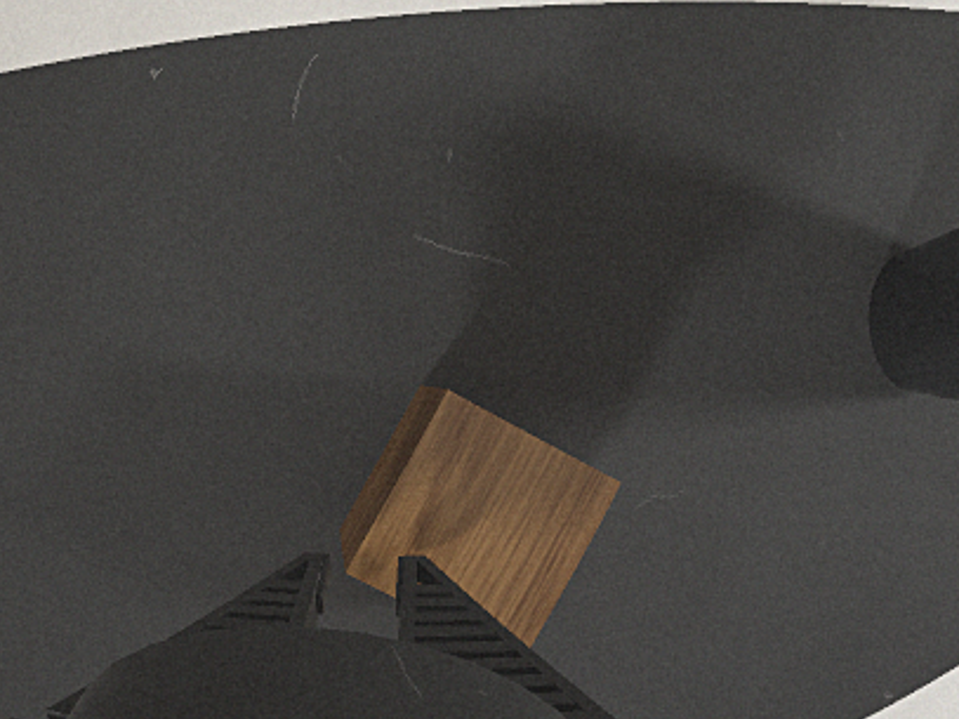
tcp to the point at x=380, y=406 along the approach axis, how far
Around 59 millimetres.
Does the block lie closer than 50 millimetres to the tips of the claw?
Yes.
How far must the end effector move forward until its tips are level with the point at x=300, y=331?
Around 63 millimetres.
which way to nudge the arm for the point at x=300, y=331, left or right
Left.
Verify: TCP axis passes within 30 millimetres of the point at x=380, y=406.
Yes.
